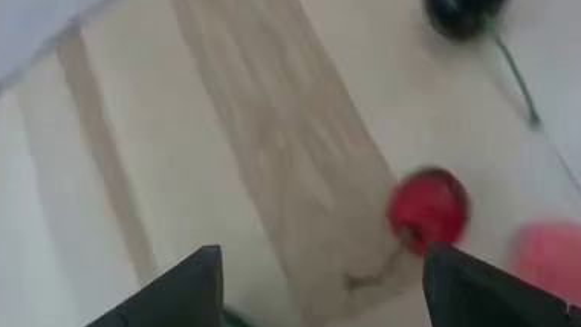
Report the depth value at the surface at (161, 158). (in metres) 0.189 metres
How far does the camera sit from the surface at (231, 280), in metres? 0.168 metres
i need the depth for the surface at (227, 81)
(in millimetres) 186 millimetres
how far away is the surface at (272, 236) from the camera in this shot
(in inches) 6.5 inches
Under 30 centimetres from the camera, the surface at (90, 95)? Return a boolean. True
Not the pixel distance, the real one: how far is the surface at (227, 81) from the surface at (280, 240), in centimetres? 6.4 centimetres
